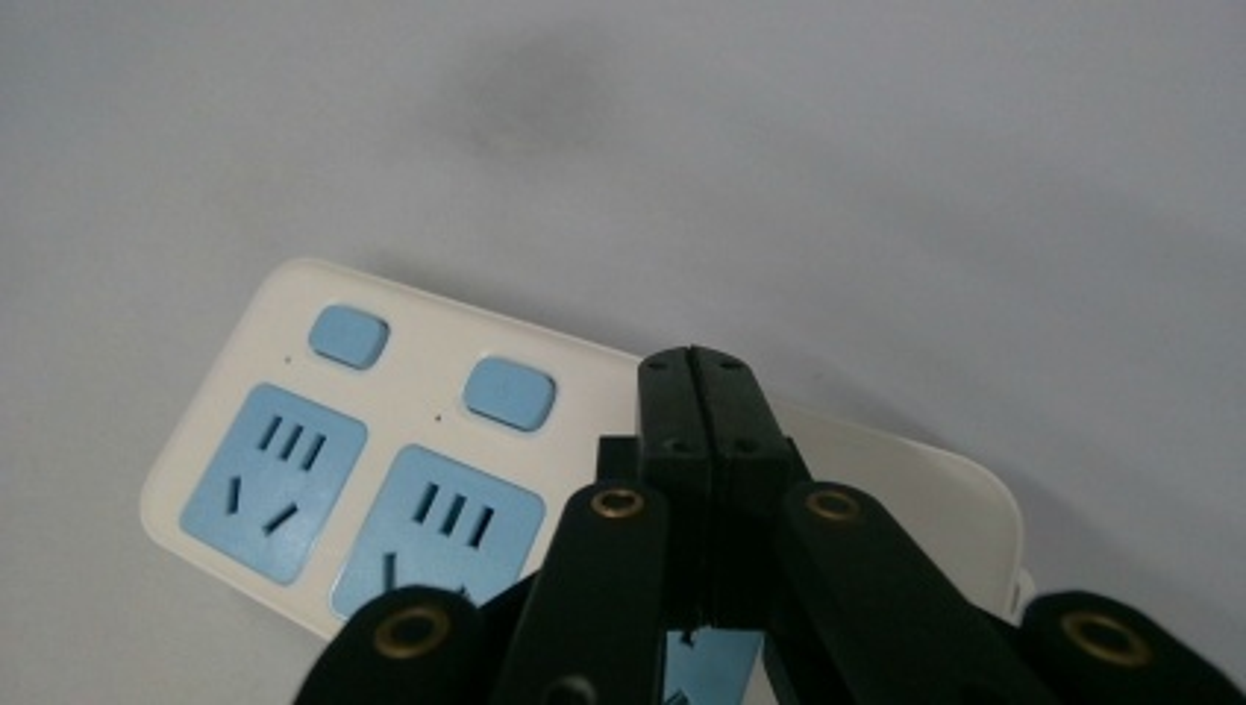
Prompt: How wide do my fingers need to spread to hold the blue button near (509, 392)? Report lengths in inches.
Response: 0.5 in.

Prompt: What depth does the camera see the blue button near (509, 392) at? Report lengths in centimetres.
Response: 12.6 cm.

